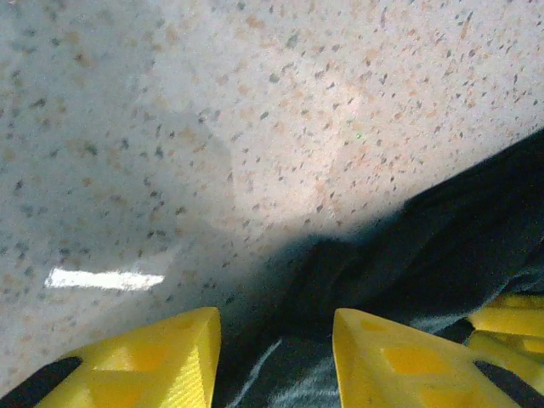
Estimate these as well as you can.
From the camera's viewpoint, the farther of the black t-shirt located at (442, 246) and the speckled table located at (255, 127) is the black t-shirt.
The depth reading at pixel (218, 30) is 0.087 meters.
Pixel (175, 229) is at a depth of 0.105 meters.
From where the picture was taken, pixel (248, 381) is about 0.121 meters away.
